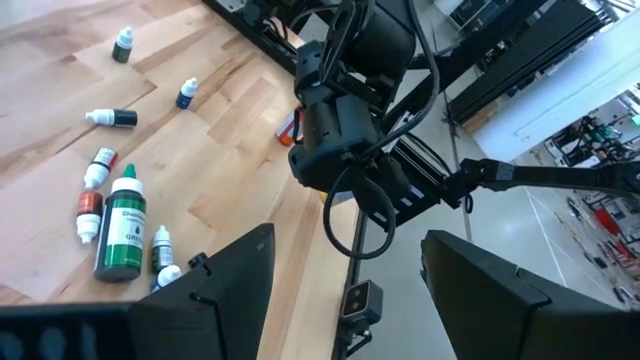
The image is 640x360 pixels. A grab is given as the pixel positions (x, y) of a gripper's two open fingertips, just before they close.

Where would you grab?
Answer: [[112, 102], [114, 141]]

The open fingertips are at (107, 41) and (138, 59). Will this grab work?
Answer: Yes

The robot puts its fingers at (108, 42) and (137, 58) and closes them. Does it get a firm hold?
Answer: Yes

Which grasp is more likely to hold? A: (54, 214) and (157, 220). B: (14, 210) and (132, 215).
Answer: A

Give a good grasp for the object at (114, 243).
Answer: [[59, 230], [151, 233]]

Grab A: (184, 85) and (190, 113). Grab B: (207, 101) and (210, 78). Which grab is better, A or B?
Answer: A

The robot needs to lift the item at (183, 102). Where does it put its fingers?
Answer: [[162, 92], [205, 104]]

